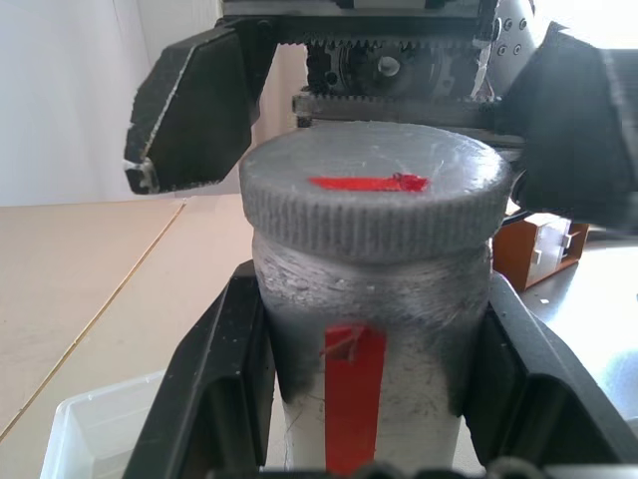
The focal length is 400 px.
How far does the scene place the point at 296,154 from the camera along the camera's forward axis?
2.72 inches

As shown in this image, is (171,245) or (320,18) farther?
(171,245)

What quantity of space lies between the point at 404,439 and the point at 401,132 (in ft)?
0.199

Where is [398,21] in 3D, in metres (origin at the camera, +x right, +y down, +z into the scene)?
(0.020, -0.056, 0.099)

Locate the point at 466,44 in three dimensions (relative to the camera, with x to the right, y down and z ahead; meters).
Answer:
(0.038, -0.051, 0.101)

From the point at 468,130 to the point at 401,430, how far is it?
0.259 feet

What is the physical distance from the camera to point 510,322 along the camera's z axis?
0.067 metres

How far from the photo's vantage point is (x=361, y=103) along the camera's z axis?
0.114 metres

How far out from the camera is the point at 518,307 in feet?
0.233

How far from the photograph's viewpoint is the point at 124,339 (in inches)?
13.79

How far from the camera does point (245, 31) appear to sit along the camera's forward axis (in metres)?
0.099

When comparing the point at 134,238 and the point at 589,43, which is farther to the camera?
the point at 134,238

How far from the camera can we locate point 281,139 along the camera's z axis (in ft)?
0.250

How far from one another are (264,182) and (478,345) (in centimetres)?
4.9

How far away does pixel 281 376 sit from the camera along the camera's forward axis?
0.080m

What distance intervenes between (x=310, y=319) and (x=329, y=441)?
1.04 inches

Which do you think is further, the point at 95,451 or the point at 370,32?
the point at 95,451
